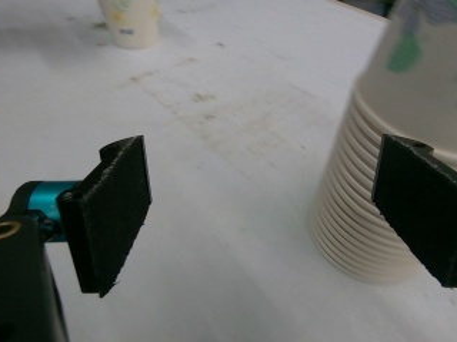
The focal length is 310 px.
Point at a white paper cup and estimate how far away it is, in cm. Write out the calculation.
Position in the image: (130, 14)
Opposite edges: (107, 24), (157, 24)
Size in pixels = 157 - 107 = 50 px
Real size: about 5.4 cm
Depth = focal length * real size / size in pixels = 310 * 5.4 / 50 = 33.5 cm
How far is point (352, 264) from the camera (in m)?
0.17
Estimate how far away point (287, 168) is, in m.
0.23
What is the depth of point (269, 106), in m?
0.28
